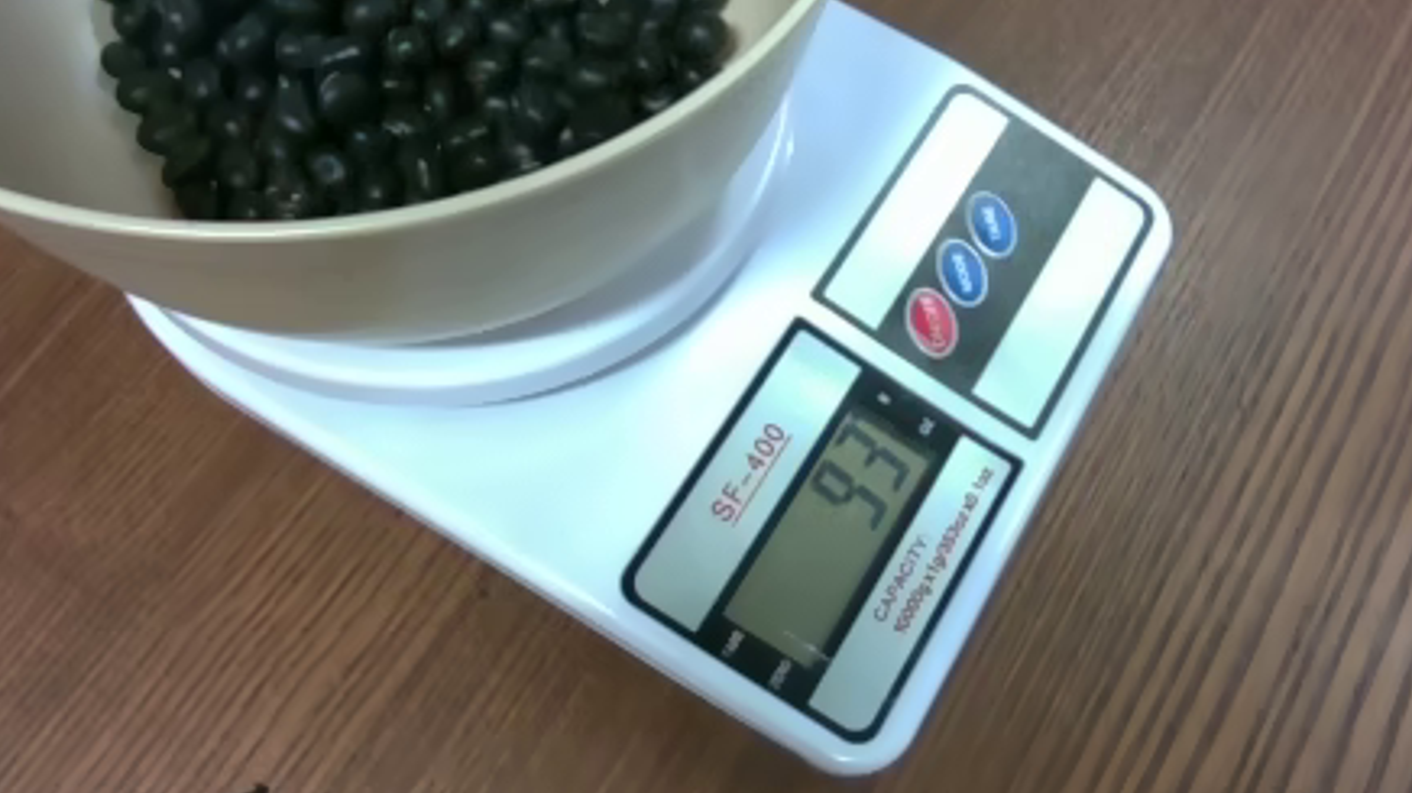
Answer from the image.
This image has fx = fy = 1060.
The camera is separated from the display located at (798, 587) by 20.3 centimetres.
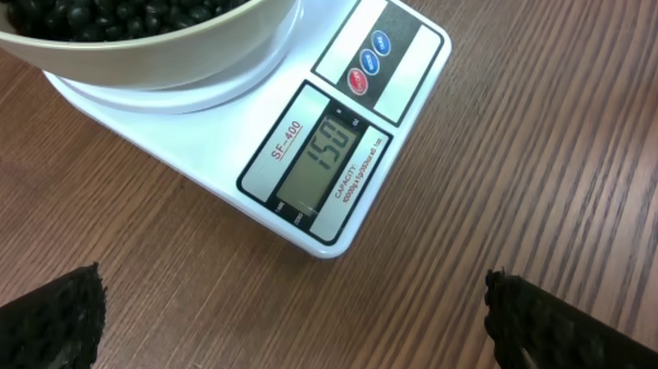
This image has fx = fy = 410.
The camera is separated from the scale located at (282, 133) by 20.8 centimetres.
